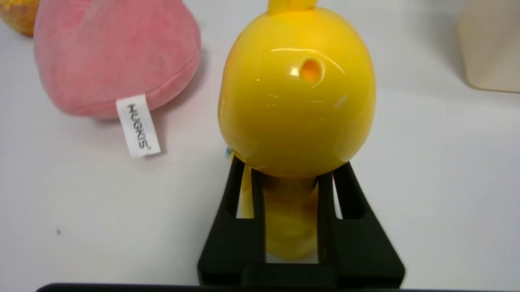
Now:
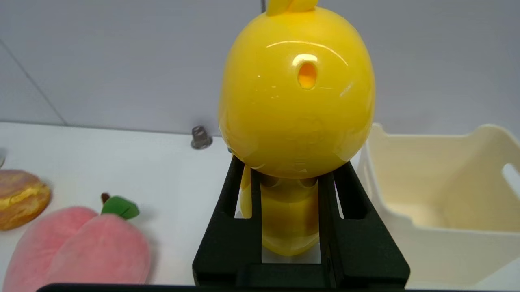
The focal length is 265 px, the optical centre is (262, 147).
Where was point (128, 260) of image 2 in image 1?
[176, 32]
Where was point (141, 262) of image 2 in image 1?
[191, 44]
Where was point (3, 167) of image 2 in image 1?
out of view
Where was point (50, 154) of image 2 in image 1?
out of view
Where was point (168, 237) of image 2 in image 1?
[216, 50]
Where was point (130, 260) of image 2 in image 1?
[178, 33]
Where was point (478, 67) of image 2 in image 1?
out of view
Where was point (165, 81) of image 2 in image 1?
out of view
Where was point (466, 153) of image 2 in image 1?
out of view
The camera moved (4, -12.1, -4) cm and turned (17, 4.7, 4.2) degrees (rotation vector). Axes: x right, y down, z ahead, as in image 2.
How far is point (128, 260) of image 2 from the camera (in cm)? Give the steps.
Match in image 1: (176, 32)
Lens distortion: small
Without the rotation = (176, 32) rotated by (-17, -4.7, -4.2) degrees = (154, 122)
Disparity in y = 122 - 260 = -138 px
Pixels from centre = 122 - 147 = -25 px
Depth = (focal length * move down - pixels from centre * move ahead) / disparity = (265 * (-12.1) - (-25) * (-4)) / (-138) = (-3206.5 - 100) / (-138) = -3306.5 / (-138) = 24.0 cm
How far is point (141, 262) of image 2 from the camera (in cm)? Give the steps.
Match in image 1: (191, 44)
Lens distortion: small
Without the rotation = (191, 44) rotated by (-17, -4.7, -4.2) degrees = (168, 132)
Disparity in y = 132 - 262 = -130 px
Pixels from centre = 132 - 147 = -15 px
Depth = (focal length * move down - pixels from centre * move ahead) / disparity = (265 * (-12.1) - (-15) * (-4)) / (-130) = (-3206.5 - 60) / (-130) = -3266.5 / (-130) = 25.1 cm
